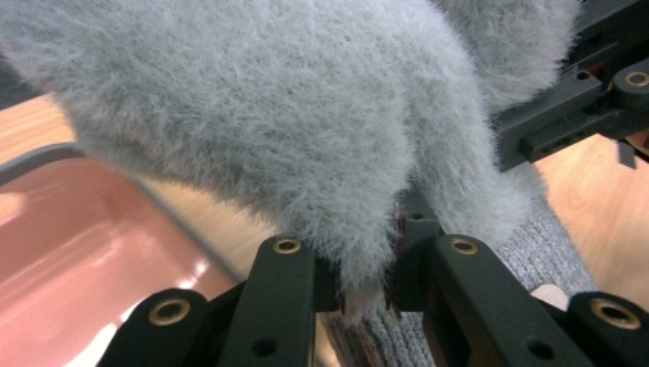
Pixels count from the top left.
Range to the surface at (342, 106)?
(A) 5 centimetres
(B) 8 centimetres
B
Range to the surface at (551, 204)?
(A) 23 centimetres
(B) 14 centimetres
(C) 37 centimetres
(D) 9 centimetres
C
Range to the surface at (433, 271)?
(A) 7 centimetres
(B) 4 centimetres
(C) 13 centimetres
A
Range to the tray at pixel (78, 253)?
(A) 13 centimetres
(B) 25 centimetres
B
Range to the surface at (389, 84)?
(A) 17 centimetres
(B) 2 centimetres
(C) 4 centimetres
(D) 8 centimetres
D
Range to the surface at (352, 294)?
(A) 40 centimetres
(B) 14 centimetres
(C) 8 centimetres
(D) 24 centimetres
C
